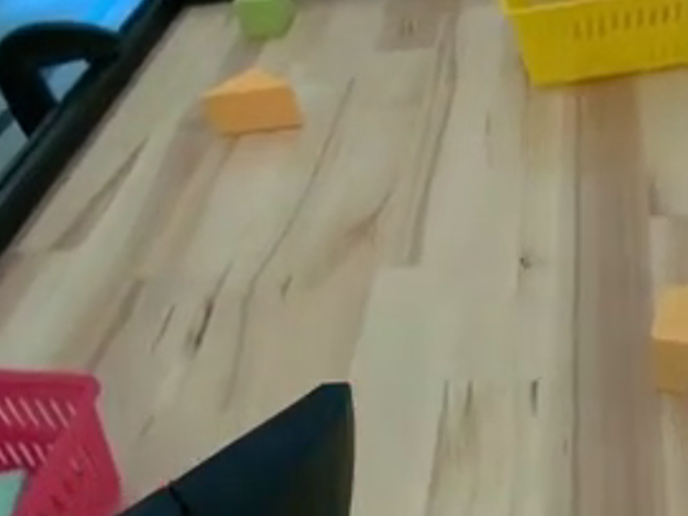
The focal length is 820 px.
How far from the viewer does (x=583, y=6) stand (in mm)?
441

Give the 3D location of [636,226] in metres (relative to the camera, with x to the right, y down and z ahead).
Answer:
(0.140, -0.015, 0.378)

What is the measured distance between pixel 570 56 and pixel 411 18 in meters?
0.159

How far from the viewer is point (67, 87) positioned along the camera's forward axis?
2.068ft

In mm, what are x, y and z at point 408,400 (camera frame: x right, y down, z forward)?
(27, 59, 338)

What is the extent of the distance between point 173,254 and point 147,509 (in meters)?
0.388

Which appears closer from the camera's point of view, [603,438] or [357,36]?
[603,438]

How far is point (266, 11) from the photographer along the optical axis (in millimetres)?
609

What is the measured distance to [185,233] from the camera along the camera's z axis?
0.464m

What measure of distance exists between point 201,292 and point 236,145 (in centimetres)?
12.9

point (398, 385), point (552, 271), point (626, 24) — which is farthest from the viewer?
point (626, 24)

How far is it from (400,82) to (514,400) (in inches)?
10.54

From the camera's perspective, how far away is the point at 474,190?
1.406ft

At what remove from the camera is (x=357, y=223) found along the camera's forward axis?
17.03 inches

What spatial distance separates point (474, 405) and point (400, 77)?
27.2cm

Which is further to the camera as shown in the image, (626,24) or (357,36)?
(357,36)

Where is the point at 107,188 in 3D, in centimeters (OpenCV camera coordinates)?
(-14.1, -4.2, 51.9)

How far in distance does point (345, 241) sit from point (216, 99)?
5.88 inches

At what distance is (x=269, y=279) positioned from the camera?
0.417 meters

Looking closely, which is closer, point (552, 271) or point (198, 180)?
point (552, 271)

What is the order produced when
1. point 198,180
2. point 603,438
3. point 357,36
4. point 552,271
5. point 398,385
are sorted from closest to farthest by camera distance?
point 603,438
point 398,385
point 552,271
point 198,180
point 357,36

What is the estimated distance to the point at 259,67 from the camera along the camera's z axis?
59.0 centimetres

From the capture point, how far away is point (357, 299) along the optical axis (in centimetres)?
39.1
